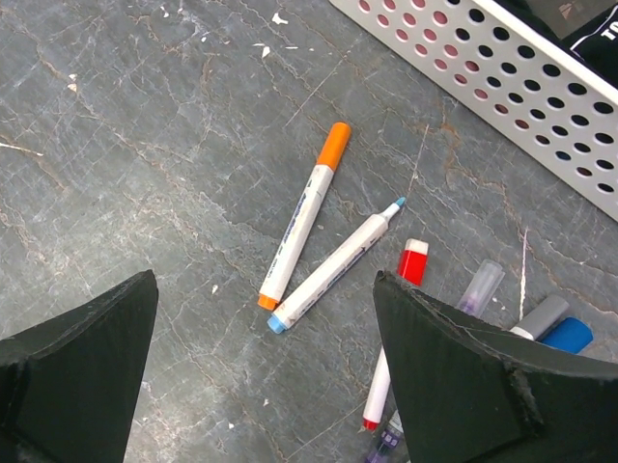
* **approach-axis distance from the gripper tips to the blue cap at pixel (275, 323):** 2.9 cm
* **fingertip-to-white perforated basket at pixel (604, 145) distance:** 19.5 cm
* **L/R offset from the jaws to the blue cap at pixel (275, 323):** right by 0.5 cm
